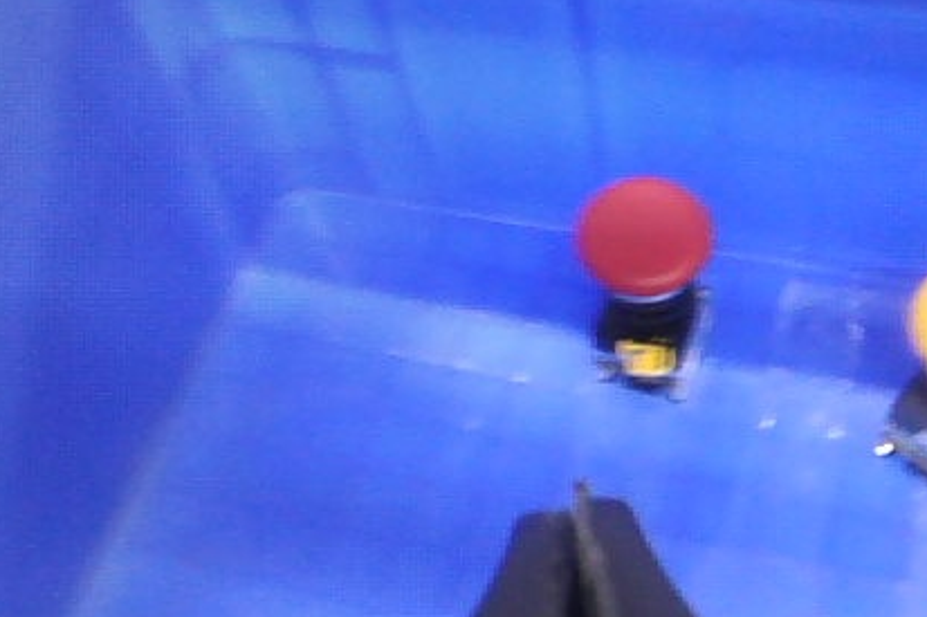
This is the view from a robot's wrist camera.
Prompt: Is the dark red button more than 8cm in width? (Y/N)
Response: N.

